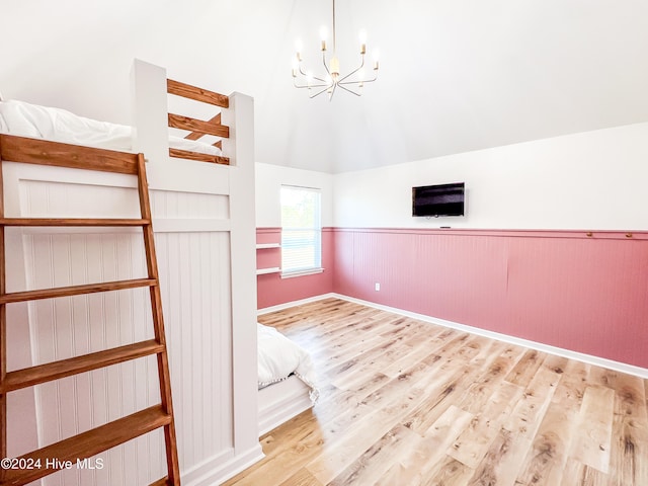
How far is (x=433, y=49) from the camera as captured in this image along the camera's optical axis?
2629mm

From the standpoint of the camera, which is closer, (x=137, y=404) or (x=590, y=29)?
(x=137, y=404)

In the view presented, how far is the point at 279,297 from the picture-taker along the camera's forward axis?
4.46 m

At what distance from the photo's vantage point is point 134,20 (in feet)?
7.01

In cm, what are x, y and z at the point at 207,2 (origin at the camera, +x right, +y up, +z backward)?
(-94, 193, -224)

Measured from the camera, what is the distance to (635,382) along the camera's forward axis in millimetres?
2451

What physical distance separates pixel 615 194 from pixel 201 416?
12.6ft

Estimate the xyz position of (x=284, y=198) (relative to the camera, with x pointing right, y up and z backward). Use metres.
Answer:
(-0.65, 0.72, -4.54)

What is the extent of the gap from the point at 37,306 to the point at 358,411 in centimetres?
196

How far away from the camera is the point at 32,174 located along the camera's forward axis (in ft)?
3.35

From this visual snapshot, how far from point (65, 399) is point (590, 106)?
420 cm

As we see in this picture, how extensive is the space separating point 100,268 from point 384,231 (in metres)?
3.77

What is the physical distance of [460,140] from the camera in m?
3.41

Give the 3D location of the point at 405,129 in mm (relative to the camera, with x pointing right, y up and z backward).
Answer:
(1049, 1466, -3588)

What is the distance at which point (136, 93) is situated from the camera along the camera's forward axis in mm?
1195

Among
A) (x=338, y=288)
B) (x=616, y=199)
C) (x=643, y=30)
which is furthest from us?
(x=338, y=288)

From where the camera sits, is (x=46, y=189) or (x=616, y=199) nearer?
(x=46, y=189)

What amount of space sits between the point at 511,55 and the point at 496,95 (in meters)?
0.41

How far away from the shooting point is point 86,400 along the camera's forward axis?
1.17 metres

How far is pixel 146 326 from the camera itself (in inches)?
51.2

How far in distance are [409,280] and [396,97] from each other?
2469 millimetres

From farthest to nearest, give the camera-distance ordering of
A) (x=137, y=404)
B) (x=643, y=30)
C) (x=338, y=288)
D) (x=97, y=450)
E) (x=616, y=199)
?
(x=338, y=288) → (x=616, y=199) → (x=643, y=30) → (x=137, y=404) → (x=97, y=450)

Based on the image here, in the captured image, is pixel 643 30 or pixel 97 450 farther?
pixel 643 30
